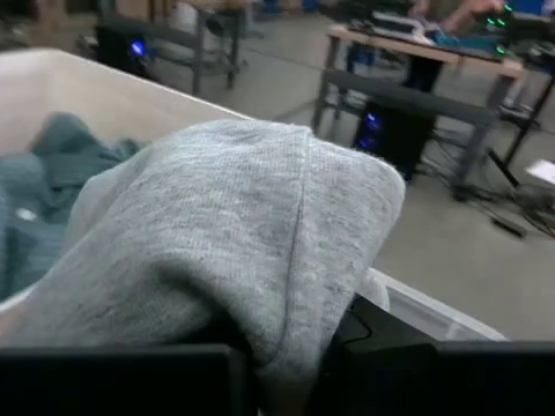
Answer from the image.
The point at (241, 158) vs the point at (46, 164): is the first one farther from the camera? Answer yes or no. No.
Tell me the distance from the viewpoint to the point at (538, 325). Depth: 1811 mm.
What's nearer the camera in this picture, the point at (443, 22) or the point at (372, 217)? Closer: the point at (372, 217)
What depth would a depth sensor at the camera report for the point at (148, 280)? Close to 62 mm.
